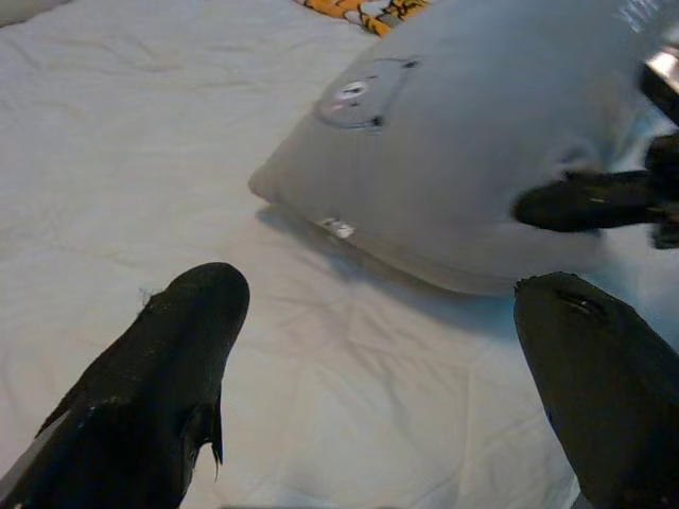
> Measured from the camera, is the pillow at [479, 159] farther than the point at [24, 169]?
no
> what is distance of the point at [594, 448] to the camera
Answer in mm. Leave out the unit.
71
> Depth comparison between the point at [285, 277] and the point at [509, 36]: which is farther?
point at [285, 277]
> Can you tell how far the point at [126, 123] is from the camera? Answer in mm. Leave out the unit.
562
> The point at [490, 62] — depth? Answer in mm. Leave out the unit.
295
